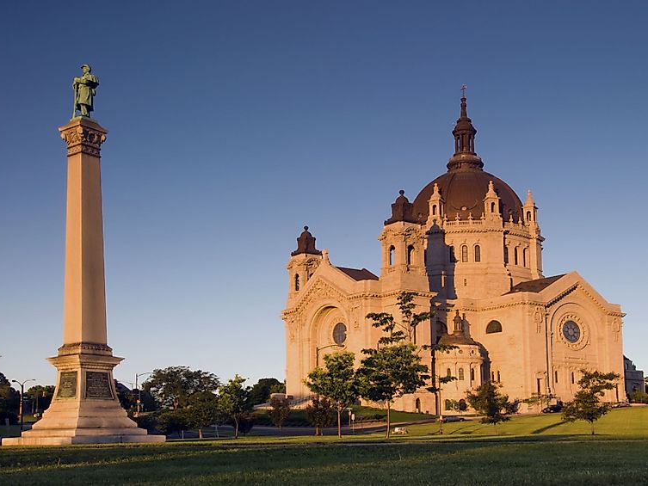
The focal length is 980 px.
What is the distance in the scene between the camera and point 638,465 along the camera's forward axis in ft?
87.4

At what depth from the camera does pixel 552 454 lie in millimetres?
32342

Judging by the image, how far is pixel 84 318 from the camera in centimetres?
4399

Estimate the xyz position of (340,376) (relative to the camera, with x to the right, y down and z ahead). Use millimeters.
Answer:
(1310, 10679, 78120)

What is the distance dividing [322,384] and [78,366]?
120 feet

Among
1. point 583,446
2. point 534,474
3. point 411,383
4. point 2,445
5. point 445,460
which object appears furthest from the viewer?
point 411,383

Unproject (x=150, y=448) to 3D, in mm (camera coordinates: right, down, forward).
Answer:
(-6507, 7700, 36560)

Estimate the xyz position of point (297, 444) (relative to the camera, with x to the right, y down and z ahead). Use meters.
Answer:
(-1.18, 8.91, 43.19)

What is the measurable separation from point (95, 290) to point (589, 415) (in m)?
35.4

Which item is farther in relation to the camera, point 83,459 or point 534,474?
point 83,459

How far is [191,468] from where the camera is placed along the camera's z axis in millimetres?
27188

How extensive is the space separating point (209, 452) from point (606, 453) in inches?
538

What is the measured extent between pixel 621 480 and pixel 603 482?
2.46 ft

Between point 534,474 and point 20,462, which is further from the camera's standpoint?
point 20,462

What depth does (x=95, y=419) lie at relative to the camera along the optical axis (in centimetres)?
4326

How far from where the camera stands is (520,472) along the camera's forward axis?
24.1 m

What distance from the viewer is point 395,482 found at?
2199cm

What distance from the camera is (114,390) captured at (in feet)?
150

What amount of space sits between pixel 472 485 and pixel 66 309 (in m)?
28.1

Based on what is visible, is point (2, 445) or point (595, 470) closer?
point (595, 470)

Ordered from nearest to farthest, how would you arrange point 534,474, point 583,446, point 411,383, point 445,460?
point 534,474
point 445,460
point 583,446
point 411,383

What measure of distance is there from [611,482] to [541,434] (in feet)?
130

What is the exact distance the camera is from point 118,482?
2285 centimetres
